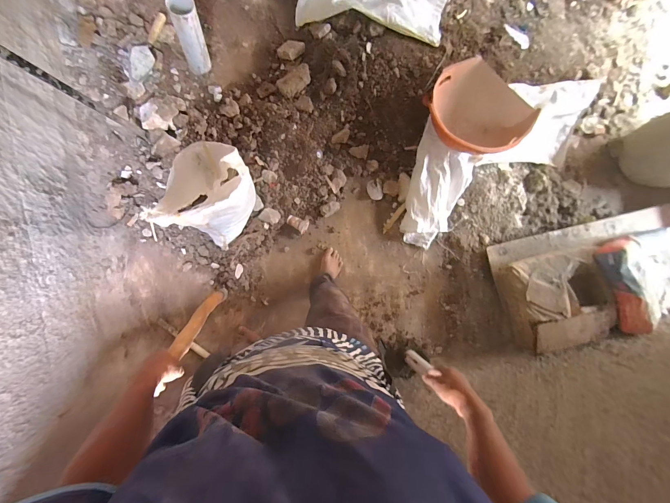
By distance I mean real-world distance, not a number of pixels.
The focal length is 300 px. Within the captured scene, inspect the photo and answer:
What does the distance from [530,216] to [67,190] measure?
6.250 feet

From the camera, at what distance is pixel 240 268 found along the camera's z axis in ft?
4.227

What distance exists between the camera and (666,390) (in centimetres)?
89.8

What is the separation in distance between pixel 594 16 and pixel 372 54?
3.737ft

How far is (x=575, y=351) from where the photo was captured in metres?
1.218

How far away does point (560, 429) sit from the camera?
2.736 feet

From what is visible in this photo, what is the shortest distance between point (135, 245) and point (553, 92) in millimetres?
1875

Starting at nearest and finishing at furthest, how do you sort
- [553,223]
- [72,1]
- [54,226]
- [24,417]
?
[24,417], [54,226], [72,1], [553,223]

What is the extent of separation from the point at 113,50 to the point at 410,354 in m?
1.655

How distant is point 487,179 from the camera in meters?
1.374

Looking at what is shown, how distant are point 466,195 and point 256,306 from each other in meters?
1.077

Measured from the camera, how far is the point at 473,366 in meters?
1.251

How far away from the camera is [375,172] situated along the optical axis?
138.6 centimetres

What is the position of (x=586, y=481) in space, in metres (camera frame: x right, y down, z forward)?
(0.558, 0.509, 0.668)

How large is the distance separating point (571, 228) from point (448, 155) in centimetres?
74.9

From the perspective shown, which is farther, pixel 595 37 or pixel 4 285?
pixel 595 37

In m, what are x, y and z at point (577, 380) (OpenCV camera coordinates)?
(0.838, 0.447, 1.041)

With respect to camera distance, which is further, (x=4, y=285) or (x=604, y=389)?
(x=604, y=389)

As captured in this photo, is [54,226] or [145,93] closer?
[54,226]

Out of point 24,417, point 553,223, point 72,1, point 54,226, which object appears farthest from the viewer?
point 553,223

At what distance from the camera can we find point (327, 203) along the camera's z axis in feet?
4.309

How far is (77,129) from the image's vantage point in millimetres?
1087

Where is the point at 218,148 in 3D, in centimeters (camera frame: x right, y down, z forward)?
(-37.8, -33.6, 98.0)
